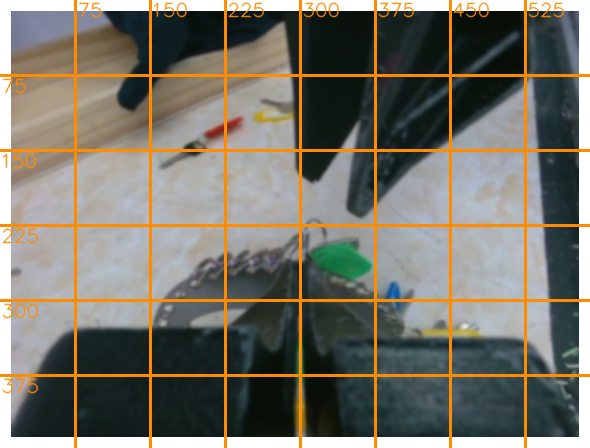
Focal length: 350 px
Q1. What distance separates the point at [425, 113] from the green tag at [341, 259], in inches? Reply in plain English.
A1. About 3.1 inches, straight-line.

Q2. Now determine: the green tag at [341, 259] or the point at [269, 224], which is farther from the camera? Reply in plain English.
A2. Farther: the point at [269, 224]

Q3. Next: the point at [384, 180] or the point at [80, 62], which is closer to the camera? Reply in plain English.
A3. That's the point at [384, 180].

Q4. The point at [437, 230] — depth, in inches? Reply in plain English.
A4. The camera is 10.8 inches from the point at [437, 230].

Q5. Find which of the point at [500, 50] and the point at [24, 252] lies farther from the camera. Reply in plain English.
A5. I think the point at [24, 252].

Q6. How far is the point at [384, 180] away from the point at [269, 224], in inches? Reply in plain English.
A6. I get 7.0 inches.

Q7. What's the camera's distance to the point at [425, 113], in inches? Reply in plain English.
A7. It's about 4.6 inches away.

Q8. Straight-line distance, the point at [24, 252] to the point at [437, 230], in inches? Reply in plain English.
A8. Estimated: 13.8 inches.

